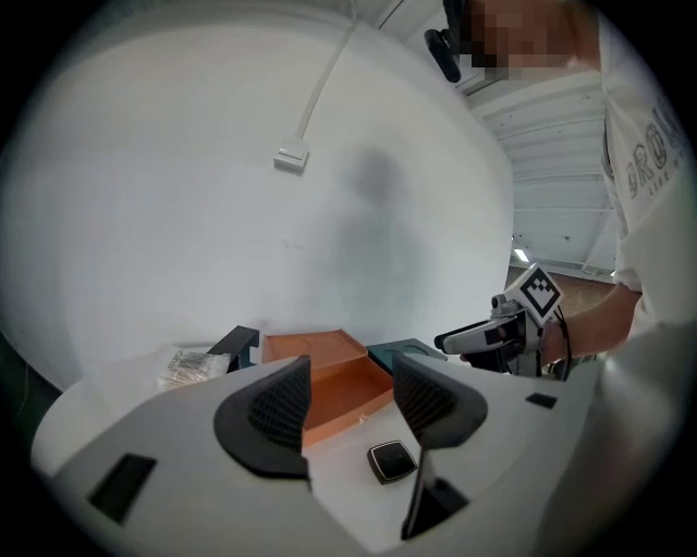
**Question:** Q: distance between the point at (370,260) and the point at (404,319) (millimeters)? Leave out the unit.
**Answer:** 325

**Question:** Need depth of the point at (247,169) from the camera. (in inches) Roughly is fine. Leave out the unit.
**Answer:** 14

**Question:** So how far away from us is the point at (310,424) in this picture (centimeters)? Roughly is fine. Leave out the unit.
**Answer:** 23

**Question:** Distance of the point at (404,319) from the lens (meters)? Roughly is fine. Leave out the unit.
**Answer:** 0.70

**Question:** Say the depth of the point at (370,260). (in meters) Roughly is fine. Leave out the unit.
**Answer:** 0.58

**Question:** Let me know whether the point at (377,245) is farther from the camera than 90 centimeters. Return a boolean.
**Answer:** false

